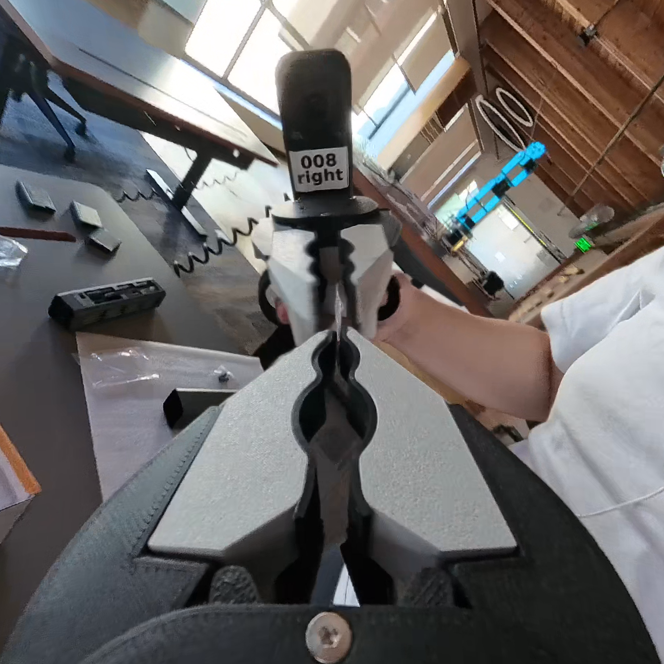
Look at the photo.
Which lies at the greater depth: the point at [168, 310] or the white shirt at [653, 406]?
Farther: the point at [168, 310]
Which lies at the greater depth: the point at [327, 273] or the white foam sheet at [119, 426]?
Farther: the white foam sheet at [119, 426]
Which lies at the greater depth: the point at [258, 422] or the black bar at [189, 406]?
Farther: the black bar at [189, 406]
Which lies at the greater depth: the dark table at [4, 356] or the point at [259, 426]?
Farther: the dark table at [4, 356]
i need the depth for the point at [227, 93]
Looks like 442.6 cm.
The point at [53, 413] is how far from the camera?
I'd say 43.7 cm.
